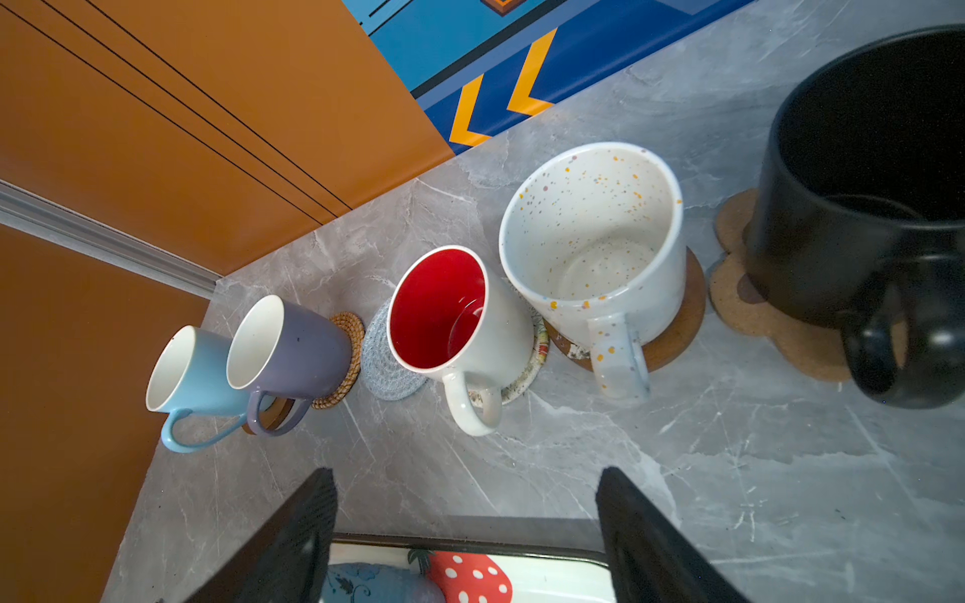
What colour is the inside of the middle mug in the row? The inside of the middle mug is red.
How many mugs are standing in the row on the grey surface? Five mugs.
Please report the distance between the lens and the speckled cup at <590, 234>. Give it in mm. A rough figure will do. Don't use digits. Two hundred forty-six millimetres
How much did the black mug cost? Can't tell from the photo.
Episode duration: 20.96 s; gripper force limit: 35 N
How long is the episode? The episode is 20.96 s long.
